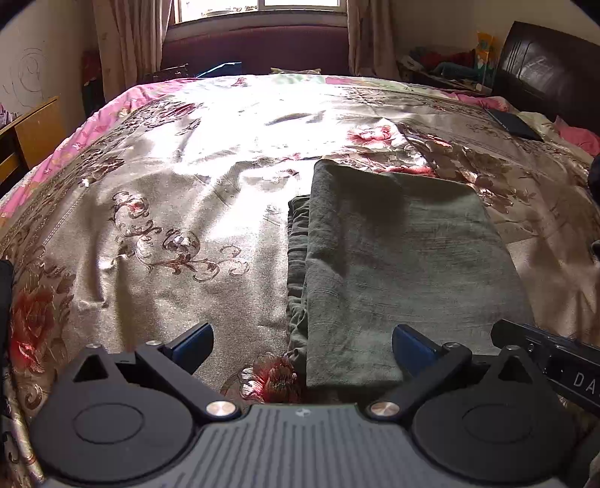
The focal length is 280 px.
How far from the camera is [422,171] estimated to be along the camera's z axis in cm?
35.0

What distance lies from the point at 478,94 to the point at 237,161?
1309mm

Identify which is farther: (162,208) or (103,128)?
(103,128)

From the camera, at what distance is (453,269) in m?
0.211

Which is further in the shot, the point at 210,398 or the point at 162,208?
the point at 162,208

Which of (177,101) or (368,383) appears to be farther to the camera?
(177,101)

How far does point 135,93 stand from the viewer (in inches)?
34.21

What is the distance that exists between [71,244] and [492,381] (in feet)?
1.208

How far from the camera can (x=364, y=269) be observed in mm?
195

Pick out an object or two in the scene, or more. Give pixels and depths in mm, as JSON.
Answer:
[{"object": "floral bedspread", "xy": [168, 233], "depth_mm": 248}]

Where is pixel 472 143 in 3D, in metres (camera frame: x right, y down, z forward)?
(0.372, -0.257, 0.492)

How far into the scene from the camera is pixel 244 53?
155.0 centimetres

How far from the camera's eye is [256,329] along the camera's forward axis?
0.192 metres

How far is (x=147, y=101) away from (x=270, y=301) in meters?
0.977

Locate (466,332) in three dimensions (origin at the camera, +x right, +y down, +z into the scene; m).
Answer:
(0.119, 0.051, 0.173)

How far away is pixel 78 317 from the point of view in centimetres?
17.8

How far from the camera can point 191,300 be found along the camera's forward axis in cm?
20.2

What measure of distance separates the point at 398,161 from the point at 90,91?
7.754 feet
